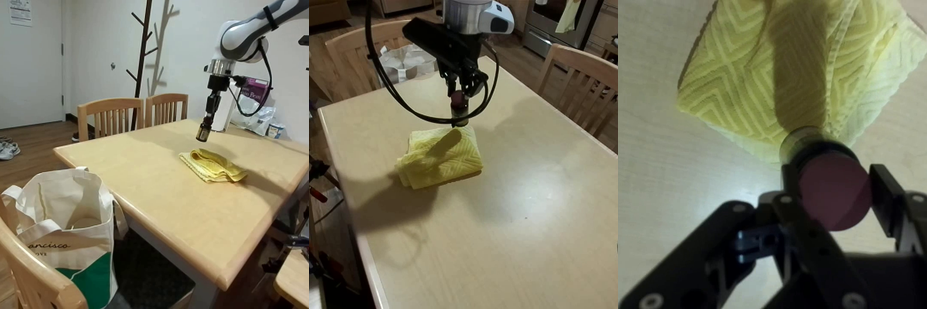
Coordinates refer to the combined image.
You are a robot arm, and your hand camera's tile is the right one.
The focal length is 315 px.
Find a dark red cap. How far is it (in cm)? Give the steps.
Position in the image: (836, 193)
Edges: (811, 159), (859, 221)
Span in the image = sqrt((859 - 811)^2 + (221 - 159)^2) = 78 px
True span ≈ 4.1 cm
Depth = focal length * true span / span in the image = 315 * 4.1 / 78 = 16.6 cm
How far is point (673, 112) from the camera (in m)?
0.329
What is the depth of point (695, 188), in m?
0.357
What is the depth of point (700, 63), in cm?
28.9
